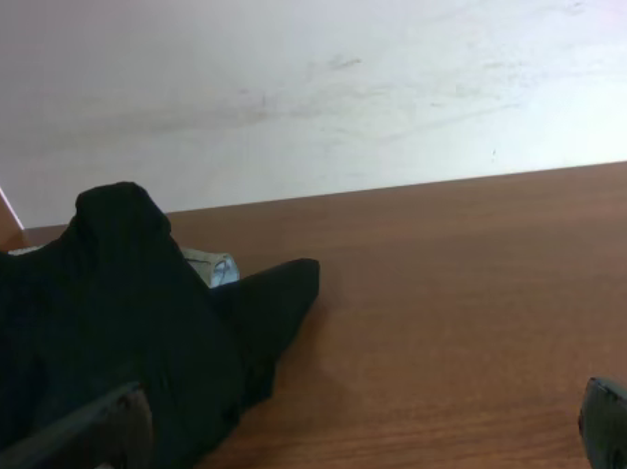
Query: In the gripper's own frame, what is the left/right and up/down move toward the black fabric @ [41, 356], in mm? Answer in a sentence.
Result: The in-plane displacement from the gripper axis to the black fabric @ [41, 356] amounts to 205 mm to the left and 110 mm down.
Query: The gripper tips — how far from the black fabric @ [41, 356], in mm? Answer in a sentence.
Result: The black fabric @ [41, 356] is located 275 mm from the end effector's fingertips.
